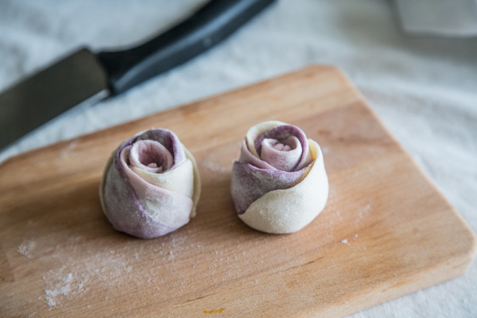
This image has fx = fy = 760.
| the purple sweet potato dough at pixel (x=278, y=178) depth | 35.3 centimetres |
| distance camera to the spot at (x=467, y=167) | 43.1 centimetres |
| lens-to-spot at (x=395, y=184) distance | 39.0 centimetres |
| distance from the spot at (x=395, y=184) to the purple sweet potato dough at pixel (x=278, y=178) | 7.3 centimetres |
